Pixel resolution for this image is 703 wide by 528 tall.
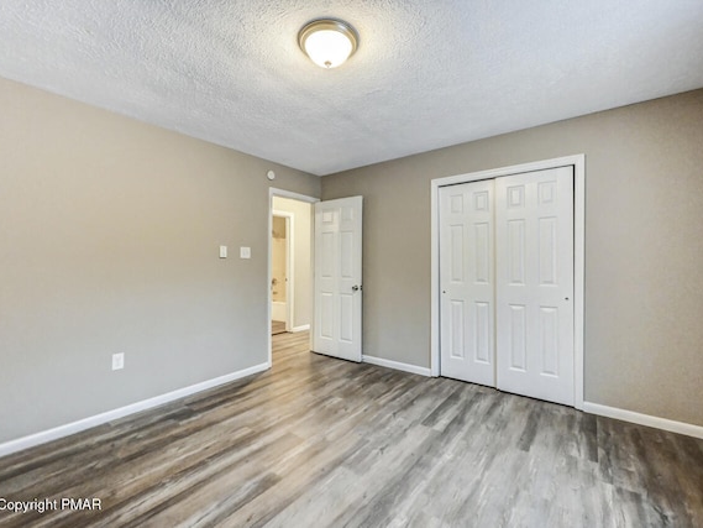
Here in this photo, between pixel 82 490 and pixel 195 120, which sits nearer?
pixel 82 490

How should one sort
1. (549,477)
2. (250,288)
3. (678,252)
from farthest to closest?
(250,288) → (678,252) → (549,477)

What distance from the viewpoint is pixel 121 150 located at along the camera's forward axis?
2619 mm

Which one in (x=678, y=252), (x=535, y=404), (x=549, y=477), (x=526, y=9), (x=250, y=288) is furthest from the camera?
(x=250, y=288)

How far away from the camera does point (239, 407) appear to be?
2.78 metres

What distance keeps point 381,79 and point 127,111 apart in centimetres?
201

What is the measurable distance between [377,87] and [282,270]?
5.38 m

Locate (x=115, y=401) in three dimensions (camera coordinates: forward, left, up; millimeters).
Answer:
(2569, 1878, -1091)

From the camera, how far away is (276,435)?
2.32 metres

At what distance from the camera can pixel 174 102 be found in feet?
7.98

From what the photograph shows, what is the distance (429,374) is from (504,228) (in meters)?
1.69

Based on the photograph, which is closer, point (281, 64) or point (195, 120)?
point (281, 64)

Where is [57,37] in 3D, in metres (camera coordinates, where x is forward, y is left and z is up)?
(1.74, 1.59, 1.22)

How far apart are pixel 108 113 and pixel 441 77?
8.28 ft

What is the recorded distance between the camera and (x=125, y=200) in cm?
263

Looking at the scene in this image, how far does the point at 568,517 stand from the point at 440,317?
2.05 metres

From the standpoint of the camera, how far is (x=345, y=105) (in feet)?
8.37

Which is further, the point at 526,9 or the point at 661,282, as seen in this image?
the point at 661,282

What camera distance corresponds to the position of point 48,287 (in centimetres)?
225

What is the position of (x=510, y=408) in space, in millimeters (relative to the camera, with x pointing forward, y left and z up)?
(2819, -1339, -1218)

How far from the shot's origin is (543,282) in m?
2.95

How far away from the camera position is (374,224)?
13.2 feet

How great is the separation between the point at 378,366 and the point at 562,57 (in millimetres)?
3251
